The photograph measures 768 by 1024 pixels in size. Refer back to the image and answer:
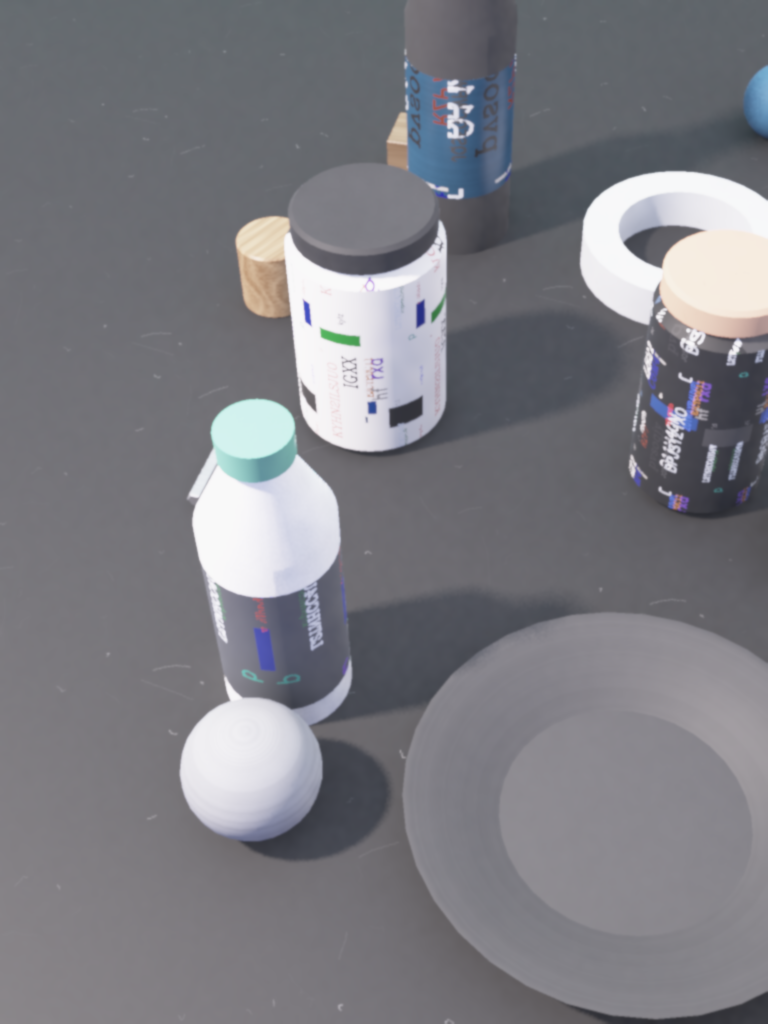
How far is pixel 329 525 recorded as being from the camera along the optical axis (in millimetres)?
528

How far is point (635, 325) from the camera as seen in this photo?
767 millimetres

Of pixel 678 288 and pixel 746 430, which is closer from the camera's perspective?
pixel 678 288

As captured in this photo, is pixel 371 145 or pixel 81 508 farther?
pixel 371 145

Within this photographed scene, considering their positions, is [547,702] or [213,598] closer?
[213,598]

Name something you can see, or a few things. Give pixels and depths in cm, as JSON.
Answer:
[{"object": "cylinder", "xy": [265, 266], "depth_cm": 75.3}, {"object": "bottle", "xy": [273, 565], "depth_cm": 51.8}]

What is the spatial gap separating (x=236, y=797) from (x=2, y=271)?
420 mm

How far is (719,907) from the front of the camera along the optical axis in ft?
1.757

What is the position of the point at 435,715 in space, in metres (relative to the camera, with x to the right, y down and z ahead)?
(0.022, 0.085, 0.577)

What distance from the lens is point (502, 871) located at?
21.48 inches

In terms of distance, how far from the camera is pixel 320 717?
601 mm

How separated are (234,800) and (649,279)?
0.387 metres

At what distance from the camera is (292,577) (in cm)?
52.5

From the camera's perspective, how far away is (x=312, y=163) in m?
0.880

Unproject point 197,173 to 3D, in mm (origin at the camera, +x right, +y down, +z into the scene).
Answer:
(-119, -215, 876)

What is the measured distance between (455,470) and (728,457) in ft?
0.451

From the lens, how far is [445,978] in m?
0.525

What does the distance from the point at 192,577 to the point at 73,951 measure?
0.616 ft
